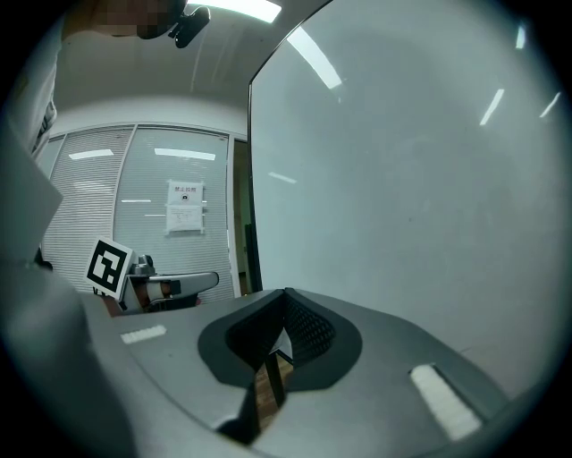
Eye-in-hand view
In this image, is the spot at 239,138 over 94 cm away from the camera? yes
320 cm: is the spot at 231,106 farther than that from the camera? no
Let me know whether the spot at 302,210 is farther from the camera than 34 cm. no
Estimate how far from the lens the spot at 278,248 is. approx. 24.7 cm
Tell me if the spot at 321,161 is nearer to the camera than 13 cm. no
